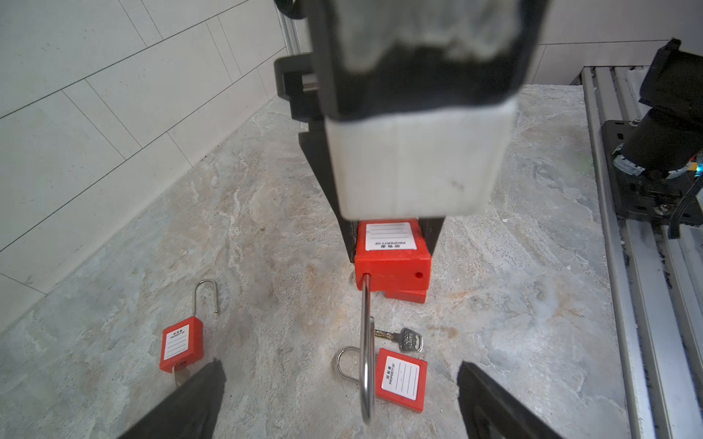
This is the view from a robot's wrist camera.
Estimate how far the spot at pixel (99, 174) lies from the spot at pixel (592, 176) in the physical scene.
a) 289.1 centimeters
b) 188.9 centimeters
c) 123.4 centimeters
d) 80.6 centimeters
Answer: d
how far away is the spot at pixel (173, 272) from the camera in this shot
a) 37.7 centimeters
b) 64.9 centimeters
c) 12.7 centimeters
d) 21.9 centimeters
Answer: a
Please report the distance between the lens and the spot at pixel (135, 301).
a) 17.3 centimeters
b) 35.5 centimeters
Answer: b
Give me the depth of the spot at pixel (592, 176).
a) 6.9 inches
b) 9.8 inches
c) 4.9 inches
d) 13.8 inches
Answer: d
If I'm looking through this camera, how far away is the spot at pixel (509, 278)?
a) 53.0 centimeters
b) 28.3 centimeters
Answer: b
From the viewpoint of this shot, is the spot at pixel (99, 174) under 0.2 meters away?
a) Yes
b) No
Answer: b
